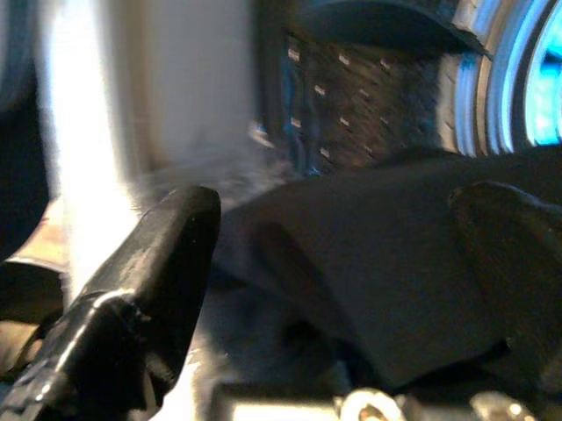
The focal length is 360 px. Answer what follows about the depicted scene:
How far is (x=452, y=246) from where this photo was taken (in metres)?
0.10

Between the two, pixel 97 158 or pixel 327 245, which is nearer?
pixel 327 245

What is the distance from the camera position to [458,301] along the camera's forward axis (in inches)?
3.67

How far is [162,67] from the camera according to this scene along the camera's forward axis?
0.556 feet

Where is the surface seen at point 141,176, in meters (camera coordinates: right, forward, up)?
(-0.065, 0.165, 0.013)

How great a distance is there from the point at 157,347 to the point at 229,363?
0.05 metres

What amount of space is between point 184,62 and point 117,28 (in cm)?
3.3

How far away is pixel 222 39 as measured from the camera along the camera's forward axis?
18.6 centimetres

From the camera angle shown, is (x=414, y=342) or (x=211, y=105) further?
(x=211, y=105)

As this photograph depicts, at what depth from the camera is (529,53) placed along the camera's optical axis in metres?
0.47

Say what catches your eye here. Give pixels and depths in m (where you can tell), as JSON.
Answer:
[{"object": "perforated drum wall", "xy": [352, 96]}, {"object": "dark garment", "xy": [378, 262], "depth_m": 0.100}]

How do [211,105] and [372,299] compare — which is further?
[211,105]

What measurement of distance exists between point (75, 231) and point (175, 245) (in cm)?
13.6

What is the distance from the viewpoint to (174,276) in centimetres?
6.4

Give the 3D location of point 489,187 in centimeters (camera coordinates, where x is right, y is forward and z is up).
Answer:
(5.3, 8.9, 0.4)

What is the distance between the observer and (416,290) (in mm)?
97

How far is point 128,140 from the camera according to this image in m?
0.16

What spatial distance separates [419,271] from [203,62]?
5.79 inches
